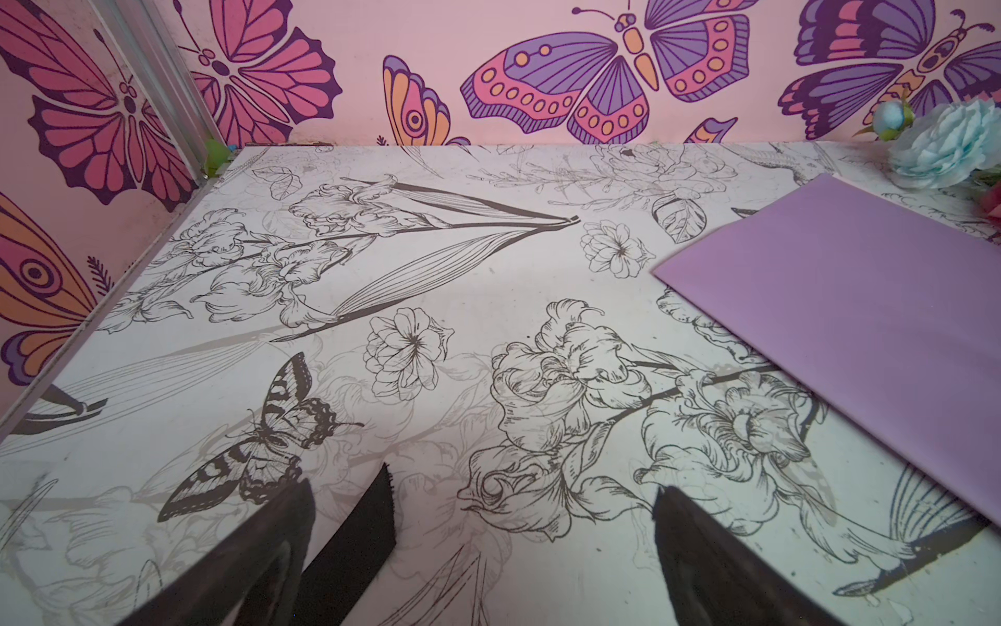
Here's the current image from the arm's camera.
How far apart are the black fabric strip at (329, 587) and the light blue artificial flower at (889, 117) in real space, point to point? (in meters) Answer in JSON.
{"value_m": 0.581}
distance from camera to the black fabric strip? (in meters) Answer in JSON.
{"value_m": 0.144}
